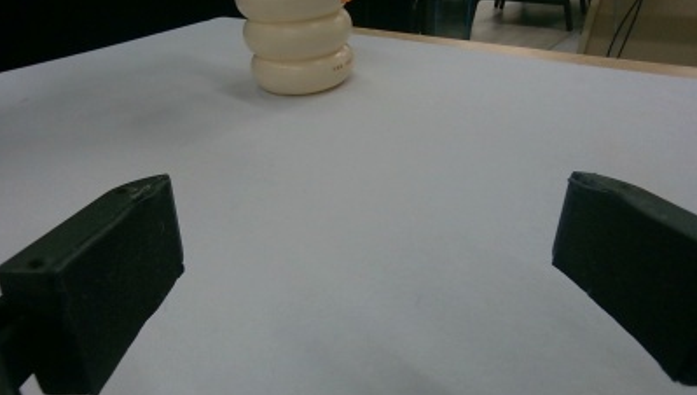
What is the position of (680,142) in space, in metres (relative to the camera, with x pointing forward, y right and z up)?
(0.244, 0.211, 0.035)

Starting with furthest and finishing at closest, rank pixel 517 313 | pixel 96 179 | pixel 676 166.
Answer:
1. pixel 96 179
2. pixel 676 166
3. pixel 517 313

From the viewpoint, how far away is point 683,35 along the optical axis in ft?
3.808

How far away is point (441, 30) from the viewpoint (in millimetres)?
1754

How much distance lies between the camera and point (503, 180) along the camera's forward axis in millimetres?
228

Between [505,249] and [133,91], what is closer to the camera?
[505,249]

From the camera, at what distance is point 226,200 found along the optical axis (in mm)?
232

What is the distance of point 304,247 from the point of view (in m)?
0.195

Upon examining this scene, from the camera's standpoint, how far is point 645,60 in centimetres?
124.6

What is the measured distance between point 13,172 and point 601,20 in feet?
5.266

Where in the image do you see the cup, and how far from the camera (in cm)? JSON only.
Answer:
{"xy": [299, 37], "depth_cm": 32.3}

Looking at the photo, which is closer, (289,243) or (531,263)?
(531,263)

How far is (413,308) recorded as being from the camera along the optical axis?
0.527 feet

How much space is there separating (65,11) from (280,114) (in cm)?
67.6

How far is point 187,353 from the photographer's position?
5.93 inches

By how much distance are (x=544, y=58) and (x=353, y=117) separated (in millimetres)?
246

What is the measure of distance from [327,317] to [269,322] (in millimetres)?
24

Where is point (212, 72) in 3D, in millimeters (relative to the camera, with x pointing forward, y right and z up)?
(436, -159, 146)
